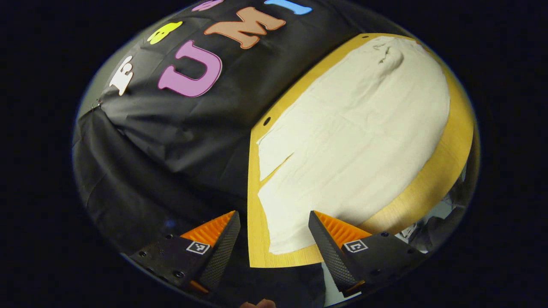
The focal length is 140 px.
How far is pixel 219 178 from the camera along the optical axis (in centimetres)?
73.9

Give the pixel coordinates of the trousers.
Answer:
[355,141]

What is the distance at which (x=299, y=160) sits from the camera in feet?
0.955

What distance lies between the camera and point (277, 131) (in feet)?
1.491

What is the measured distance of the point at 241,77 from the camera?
20.31 inches

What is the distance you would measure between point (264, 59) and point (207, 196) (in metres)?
0.840

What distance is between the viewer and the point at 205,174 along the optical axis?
2.304ft

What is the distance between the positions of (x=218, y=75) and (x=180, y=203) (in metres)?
0.687

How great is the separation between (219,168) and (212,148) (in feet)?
0.446

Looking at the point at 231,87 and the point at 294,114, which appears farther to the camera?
the point at 231,87

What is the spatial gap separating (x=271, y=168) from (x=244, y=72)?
0.506 meters

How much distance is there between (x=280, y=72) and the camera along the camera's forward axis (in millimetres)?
542

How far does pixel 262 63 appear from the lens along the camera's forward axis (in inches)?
19.29

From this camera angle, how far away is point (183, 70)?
398 mm

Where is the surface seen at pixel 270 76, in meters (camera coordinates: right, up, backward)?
(-0.015, 0.437, -0.549)

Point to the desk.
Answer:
(445,162)

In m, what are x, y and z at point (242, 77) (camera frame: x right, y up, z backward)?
(-0.143, 0.414, -0.520)

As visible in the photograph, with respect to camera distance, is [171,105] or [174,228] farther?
[171,105]

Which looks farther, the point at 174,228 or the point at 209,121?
the point at 209,121

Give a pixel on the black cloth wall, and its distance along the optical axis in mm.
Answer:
(171, 141), 564 mm
